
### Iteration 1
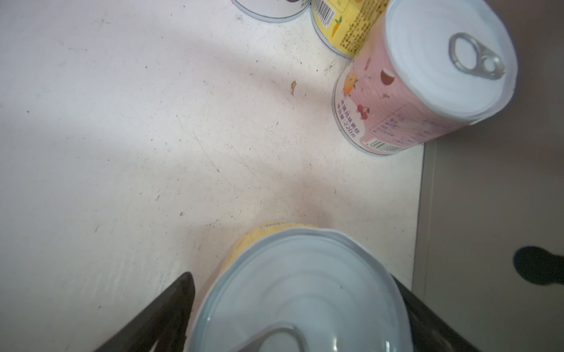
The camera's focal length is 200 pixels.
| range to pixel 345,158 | 14.5 cm |
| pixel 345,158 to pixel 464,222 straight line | 7.8 cm |

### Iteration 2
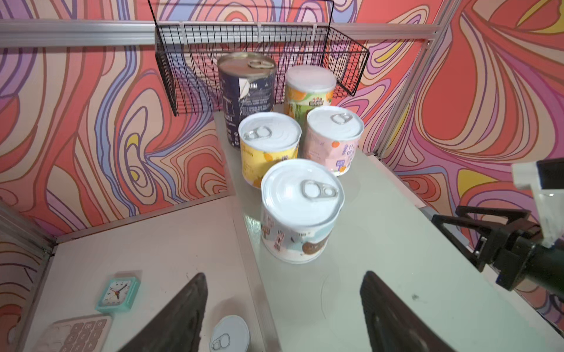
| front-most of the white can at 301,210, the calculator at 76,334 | The white can |
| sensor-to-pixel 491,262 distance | 24.1 cm |
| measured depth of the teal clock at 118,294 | 44.5 cm |
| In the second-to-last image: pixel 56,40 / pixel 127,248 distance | 12.9 cm |
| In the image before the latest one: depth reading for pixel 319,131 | 14.5 cm |

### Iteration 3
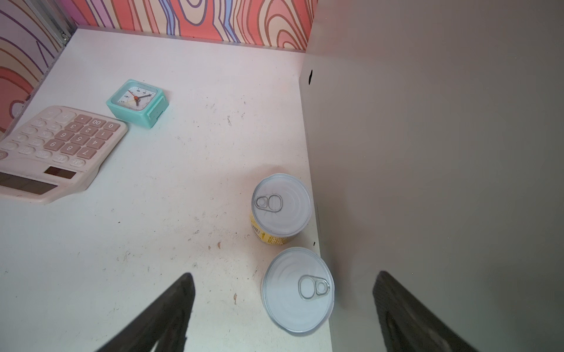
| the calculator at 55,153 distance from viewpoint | 26.2 cm |
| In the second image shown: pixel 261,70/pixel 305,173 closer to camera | Pixel 305,173 |

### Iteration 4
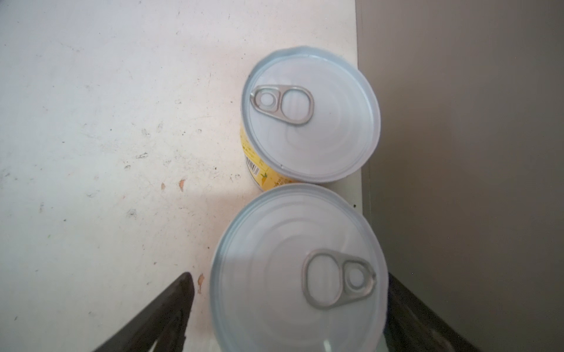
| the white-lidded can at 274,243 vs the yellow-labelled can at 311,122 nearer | The white-lidded can |
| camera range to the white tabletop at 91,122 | 14.4 cm |
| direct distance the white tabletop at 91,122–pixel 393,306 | 21.2 cm |
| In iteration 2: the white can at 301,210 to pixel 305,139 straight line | 13.0 cm |
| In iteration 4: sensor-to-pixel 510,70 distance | 7.2 cm |
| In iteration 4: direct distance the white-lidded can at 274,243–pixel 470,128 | 9.3 cm |
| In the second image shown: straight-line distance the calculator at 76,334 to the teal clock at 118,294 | 8.2 cm |
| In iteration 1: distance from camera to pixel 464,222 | 11.8 cm |
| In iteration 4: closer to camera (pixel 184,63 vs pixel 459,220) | Pixel 459,220 |
